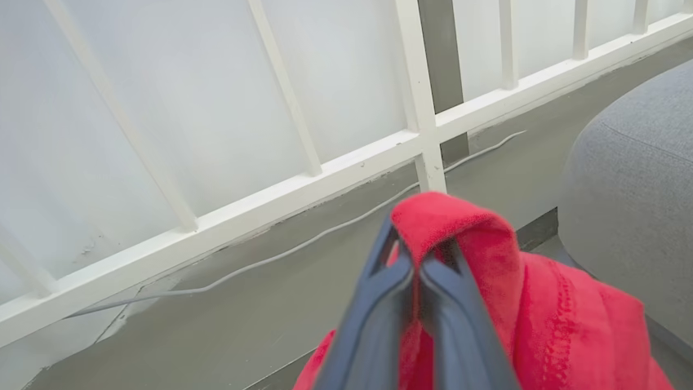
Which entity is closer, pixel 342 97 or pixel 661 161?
pixel 661 161

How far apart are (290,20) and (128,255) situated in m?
0.49

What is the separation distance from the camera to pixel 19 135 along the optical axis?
0.68m

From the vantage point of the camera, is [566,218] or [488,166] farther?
[488,166]

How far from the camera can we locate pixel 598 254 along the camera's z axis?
0.49 metres

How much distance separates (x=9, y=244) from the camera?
51.9 cm

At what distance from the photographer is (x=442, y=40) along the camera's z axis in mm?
830

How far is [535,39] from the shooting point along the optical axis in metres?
0.97

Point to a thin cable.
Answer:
(281, 255)

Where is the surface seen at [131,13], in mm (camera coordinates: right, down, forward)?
(-341, -290, 673)

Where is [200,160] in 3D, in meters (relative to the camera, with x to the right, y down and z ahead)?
(-0.282, -0.068, 0.822)

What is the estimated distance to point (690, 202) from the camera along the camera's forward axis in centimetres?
35.7

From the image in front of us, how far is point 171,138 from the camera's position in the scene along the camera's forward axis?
30.81 inches

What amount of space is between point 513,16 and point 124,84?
669mm

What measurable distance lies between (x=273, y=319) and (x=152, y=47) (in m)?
0.50

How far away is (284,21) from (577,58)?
588 mm

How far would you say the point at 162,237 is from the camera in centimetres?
60.7

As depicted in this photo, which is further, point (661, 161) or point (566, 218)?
point (566, 218)
